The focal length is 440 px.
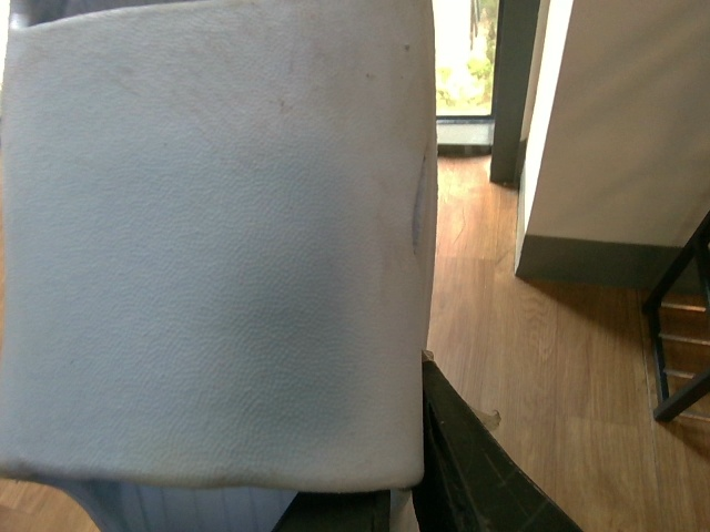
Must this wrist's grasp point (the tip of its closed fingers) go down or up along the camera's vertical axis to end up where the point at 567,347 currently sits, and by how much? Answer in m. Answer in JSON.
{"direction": "down", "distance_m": 0.091}

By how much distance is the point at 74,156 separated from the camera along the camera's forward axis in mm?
61

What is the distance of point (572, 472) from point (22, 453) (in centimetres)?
64.0

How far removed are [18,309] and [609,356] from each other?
722 mm

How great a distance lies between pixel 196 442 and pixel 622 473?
65.5cm

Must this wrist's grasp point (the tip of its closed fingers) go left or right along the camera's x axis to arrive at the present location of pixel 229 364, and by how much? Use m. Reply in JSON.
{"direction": "left", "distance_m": 0.025}

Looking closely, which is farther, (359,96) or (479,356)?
(479,356)

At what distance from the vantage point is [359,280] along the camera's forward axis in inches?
2.52

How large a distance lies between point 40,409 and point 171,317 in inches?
0.93

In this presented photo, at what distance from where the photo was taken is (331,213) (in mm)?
61

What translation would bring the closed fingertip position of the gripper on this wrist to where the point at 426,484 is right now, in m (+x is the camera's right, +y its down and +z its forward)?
(0.003, 0.012, -0.032)

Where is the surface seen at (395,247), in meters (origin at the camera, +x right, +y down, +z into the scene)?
(0.006, -0.004, 0.070)

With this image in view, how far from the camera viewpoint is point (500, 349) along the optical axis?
672 mm

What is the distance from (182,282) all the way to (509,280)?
0.748 metres

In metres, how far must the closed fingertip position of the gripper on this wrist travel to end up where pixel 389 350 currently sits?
0.035

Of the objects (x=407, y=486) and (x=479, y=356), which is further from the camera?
(x=479, y=356)

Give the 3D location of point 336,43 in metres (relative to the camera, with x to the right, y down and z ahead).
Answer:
(-0.002, -0.032, 0.062)

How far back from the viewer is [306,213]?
0.196 ft

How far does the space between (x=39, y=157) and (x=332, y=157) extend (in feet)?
0.136

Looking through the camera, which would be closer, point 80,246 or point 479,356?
point 80,246

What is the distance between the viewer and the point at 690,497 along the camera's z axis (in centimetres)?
53.0

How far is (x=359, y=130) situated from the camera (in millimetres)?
64

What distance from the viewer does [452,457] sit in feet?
0.216

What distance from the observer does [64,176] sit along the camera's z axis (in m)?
0.061

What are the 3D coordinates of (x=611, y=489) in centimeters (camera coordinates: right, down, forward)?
(32.0, 27.0, 54.5)
